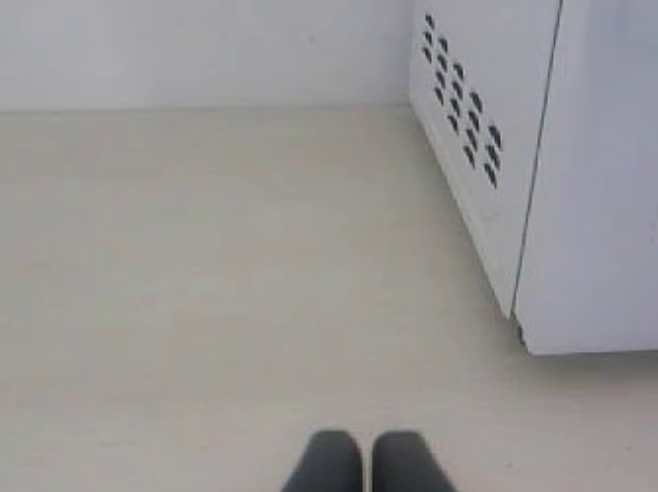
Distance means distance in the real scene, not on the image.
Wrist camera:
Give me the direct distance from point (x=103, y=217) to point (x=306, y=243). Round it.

approx. 12 centimeters

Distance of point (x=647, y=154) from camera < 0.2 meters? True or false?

false

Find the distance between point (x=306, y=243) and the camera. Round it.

approx. 53 centimeters

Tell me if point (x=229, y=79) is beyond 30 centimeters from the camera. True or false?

true

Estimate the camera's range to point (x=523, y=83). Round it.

approx. 40 centimeters

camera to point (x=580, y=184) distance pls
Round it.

approx. 37 centimeters

